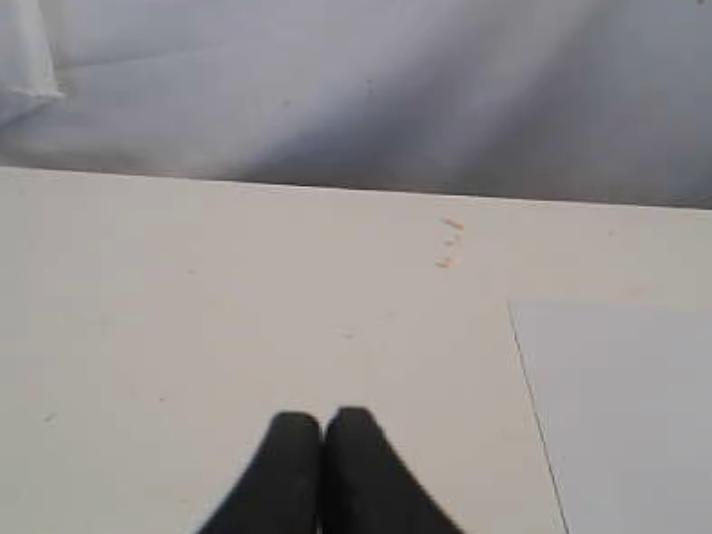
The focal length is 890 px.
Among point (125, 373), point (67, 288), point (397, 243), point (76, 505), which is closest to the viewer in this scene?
point (76, 505)

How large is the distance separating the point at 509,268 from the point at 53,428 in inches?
12.07

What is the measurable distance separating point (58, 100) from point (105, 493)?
1.606ft

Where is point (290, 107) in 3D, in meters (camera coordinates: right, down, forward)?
(-0.058, -0.143, 0.796)

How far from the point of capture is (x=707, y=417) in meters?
0.465

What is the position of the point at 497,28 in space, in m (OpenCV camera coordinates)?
(0.120, -0.204, 0.772)

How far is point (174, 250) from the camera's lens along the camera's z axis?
58.6cm

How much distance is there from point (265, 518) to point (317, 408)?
361 mm

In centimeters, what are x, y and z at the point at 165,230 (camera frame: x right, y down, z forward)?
(-13.2, -2.5, 61.1)

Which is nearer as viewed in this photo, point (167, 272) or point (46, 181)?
point (167, 272)

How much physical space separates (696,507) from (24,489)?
29.9 cm

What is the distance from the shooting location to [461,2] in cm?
75.9

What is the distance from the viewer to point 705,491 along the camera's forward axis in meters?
0.417

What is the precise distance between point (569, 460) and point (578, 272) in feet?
0.631

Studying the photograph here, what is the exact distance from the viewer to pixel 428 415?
45.2 cm

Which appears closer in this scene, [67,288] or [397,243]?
[67,288]

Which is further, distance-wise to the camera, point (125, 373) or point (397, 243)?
point (397, 243)

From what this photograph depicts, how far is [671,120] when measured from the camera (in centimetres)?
81.9

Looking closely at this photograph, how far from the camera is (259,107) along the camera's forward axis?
2.608ft

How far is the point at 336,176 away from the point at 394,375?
1.247 feet

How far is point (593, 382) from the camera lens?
0.485m

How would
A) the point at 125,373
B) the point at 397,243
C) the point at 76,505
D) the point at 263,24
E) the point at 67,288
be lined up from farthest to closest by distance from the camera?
the point at 263,24 > the point at 397,243 > the point at 67,288 > the point at 125,373 > the point at 76,505

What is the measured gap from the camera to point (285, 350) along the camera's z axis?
495 mm
